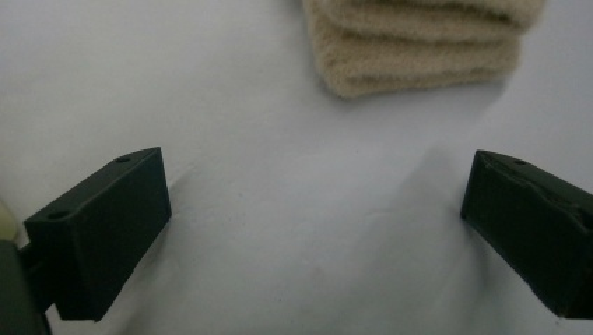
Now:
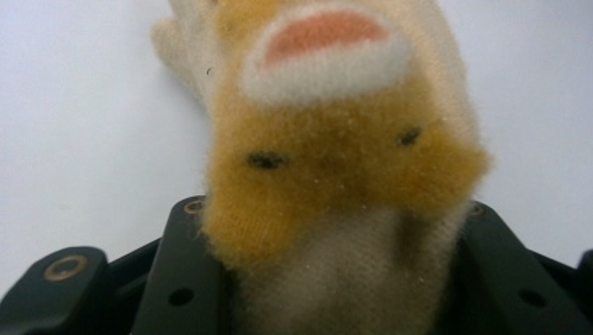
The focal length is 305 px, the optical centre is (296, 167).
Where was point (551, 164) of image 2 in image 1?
out of view
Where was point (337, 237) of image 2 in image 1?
out of view
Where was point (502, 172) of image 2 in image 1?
out of view
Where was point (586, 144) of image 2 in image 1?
out of view
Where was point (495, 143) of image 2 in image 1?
out of view
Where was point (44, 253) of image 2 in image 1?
out of view
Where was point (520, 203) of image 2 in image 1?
out of view
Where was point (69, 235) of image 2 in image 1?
out of view
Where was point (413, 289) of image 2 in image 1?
out of view
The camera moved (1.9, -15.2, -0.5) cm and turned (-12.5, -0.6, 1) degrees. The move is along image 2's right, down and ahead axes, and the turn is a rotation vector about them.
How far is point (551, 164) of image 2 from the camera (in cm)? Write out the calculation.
Match in image 1: out of view, so can't triangulate
Depth ~ 12.8 cm
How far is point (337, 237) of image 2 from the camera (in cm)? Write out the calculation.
Match in image 1: out of view, so can't triangulate
Depth ~ 6.1 cm
